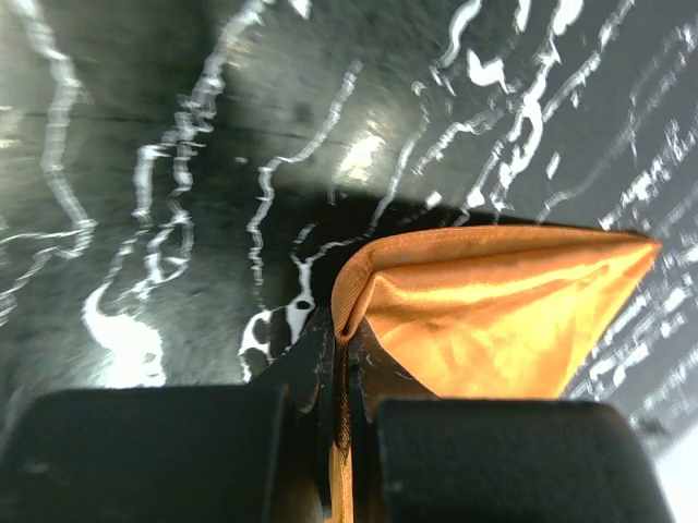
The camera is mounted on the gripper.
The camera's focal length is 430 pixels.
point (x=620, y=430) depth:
1.3 inches
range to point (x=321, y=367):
3.9 inches
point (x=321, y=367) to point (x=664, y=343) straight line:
15.3 inches
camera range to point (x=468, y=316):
7.6 inches
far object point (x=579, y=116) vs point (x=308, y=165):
Point (x=579, y=116)
